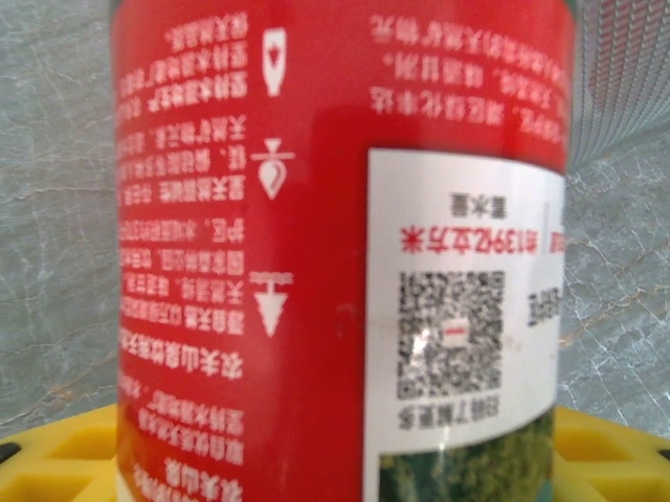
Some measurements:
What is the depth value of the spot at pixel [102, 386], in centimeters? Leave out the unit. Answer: 18.1
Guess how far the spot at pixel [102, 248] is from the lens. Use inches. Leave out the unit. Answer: 7.8
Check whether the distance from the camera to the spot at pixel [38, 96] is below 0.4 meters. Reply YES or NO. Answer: YES
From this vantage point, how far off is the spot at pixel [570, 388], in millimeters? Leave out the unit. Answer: 194
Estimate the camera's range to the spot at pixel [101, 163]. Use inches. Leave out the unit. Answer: 8.3
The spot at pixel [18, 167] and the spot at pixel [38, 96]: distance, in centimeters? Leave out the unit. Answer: 4.2
